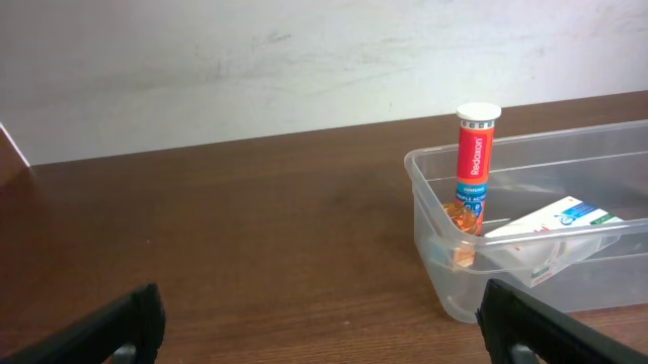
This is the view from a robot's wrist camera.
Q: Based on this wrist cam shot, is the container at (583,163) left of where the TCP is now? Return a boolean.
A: false
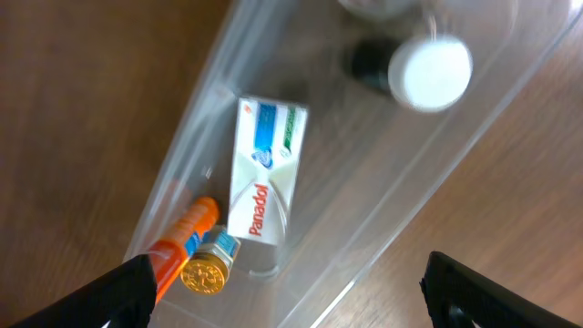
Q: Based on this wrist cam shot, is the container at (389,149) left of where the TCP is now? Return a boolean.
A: false
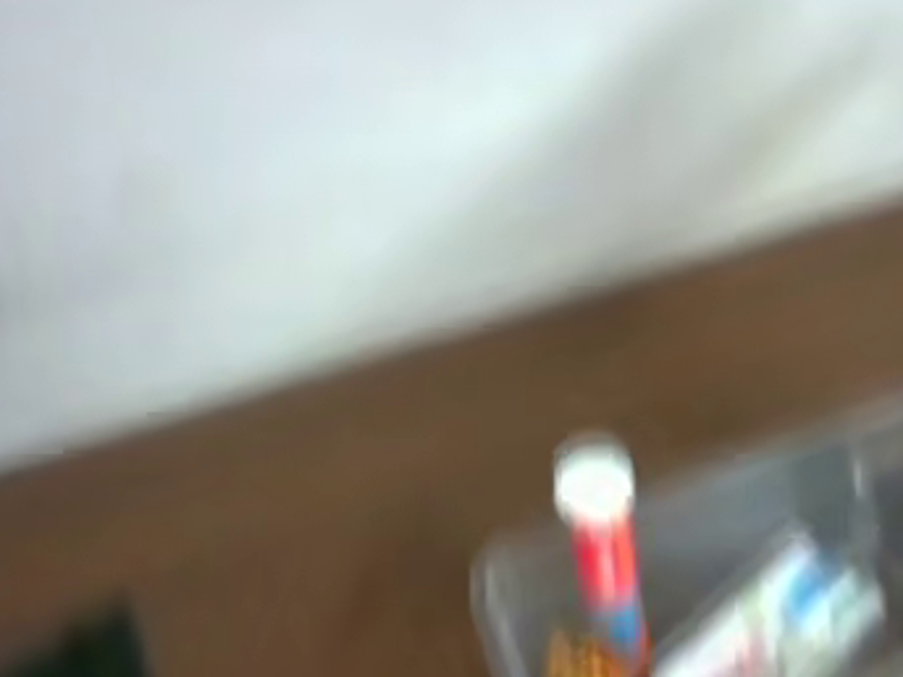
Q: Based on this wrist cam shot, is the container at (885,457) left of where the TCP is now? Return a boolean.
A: false
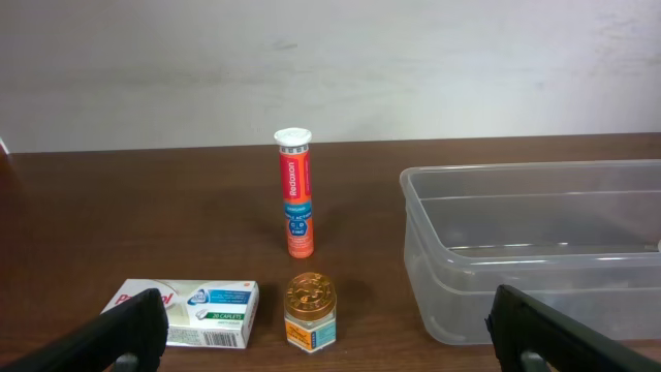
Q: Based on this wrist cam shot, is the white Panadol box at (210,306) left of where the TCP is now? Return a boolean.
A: true
